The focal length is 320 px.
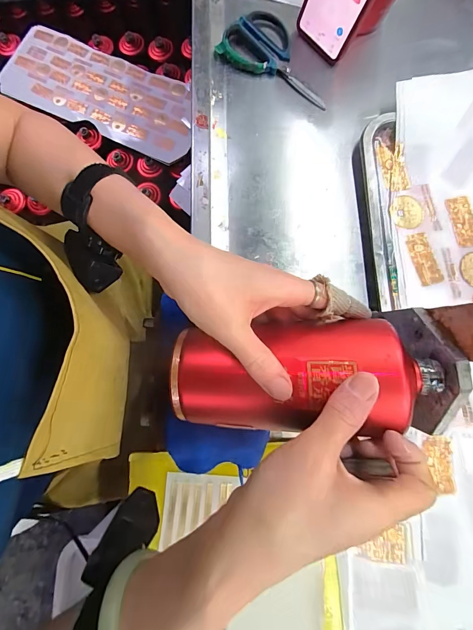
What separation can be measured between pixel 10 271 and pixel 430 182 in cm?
44.0

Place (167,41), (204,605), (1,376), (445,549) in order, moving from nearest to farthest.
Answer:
(204,605) < (1,376) < (445,549) < (167,41)

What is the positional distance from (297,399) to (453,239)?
29.1 centimetres

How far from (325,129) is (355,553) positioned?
458mm

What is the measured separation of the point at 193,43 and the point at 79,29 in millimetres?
889

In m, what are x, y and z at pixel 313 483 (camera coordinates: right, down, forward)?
(0.041, 0.086, 0.186)

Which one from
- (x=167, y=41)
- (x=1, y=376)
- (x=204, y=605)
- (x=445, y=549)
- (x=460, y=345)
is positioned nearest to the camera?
(x=204, y=605)

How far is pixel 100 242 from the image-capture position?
267 millimetres

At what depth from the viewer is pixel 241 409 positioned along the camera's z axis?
0.832 feet

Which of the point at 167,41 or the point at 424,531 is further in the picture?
the point at 167,41

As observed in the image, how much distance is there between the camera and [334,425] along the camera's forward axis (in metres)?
0.199

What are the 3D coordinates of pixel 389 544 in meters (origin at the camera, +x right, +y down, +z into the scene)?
(0.146, 0.213, 0.349)

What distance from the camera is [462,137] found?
36.3 centimetres

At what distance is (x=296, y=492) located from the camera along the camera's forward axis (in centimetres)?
18.4

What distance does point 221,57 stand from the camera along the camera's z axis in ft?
1.202

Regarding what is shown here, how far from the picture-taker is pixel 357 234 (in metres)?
0.364

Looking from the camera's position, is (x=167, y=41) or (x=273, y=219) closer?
(x=273, y=219)

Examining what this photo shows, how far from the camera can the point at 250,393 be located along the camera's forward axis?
9.91 inches

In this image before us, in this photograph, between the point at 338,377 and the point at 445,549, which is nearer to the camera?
the point at 338,377

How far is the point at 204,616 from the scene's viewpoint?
18.1 cm

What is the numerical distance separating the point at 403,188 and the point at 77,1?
1.146 meters

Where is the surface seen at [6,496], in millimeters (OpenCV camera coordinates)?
(-157, 118, 231)

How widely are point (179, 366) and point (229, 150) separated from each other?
27.0 centimetres
